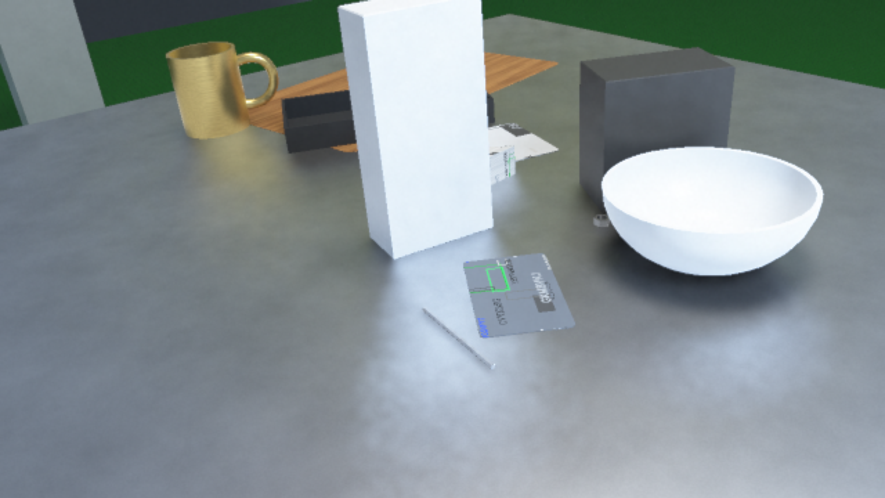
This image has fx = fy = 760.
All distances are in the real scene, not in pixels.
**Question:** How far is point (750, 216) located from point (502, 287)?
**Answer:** approx. 17.3 centimeters

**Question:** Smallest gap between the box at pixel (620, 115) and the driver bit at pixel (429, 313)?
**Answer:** approx. 16.5 centimeters

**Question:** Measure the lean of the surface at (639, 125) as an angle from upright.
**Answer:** approx. 0 degrees

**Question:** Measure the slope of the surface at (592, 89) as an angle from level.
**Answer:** approx. 90 degrees

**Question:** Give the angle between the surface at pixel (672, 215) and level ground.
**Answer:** approx. 36 degrees

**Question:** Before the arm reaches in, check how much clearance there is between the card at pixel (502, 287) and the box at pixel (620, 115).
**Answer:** approx. 7.1 centimeters

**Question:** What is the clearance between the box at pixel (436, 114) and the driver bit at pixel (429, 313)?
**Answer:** approx. 6.7 centimeters

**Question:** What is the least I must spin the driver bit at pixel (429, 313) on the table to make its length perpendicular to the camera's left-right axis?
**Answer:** approx. 29 degrees

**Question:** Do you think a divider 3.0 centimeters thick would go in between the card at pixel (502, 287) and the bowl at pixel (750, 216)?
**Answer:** yep

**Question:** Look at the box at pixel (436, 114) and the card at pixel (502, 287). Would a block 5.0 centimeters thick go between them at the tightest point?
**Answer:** nope

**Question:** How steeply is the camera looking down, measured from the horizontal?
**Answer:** approx. 28 degrees

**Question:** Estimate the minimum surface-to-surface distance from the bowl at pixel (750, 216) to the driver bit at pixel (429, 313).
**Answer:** approx. 11.6 centimeters

